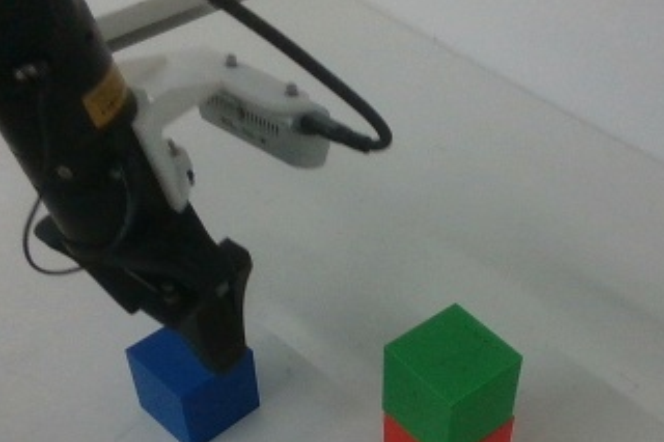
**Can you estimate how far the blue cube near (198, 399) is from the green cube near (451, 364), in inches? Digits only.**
5.9

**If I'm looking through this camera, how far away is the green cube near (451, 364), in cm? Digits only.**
45.9

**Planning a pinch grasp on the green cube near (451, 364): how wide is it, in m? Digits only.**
0.071

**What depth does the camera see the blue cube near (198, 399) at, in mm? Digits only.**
514

